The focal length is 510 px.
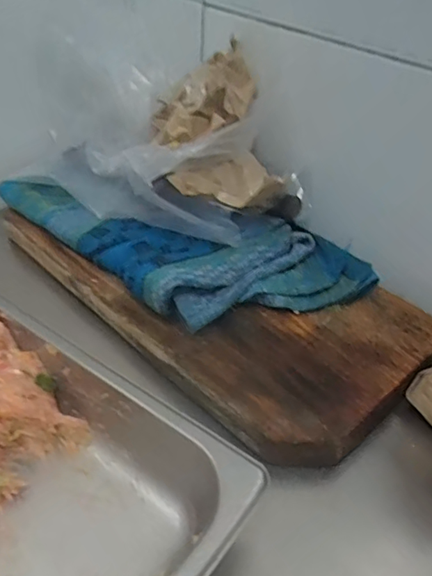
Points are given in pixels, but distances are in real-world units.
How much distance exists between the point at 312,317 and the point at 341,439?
0.132 metres

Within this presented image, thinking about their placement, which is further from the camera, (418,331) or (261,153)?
(261,153)

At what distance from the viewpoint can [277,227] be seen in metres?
0.532

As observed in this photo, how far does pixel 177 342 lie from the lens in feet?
1.471

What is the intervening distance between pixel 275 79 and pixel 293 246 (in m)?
0.184

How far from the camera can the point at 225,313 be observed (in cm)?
48.0

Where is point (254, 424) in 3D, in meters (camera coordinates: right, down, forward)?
(0.030, 0.104, 0.389)

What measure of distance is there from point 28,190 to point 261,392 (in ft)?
1.250

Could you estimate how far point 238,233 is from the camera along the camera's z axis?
19.98 inches

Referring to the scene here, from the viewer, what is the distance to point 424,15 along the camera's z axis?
22.94 inches

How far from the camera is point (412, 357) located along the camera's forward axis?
1.477 ft

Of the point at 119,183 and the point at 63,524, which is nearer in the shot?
the point at 63,524

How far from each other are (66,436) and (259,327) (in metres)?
0.189

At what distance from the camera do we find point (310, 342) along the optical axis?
0.456 m

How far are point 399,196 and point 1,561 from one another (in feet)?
1.496

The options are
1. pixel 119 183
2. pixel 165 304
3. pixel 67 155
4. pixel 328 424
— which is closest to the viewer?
pixel 328 424

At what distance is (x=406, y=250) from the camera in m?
0.541

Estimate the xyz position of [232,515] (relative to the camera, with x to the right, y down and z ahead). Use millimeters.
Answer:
(10, 139, 312)

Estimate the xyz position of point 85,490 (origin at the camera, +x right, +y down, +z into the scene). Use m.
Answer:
(-0.096, 0.150, 0.377)

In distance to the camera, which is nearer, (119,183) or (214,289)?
(214,289)

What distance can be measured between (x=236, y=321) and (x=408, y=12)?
0.437 metres

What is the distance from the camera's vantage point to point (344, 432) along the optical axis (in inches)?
15.16

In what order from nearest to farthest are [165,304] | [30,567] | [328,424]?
[30,567] < [328,424] < [165,304]
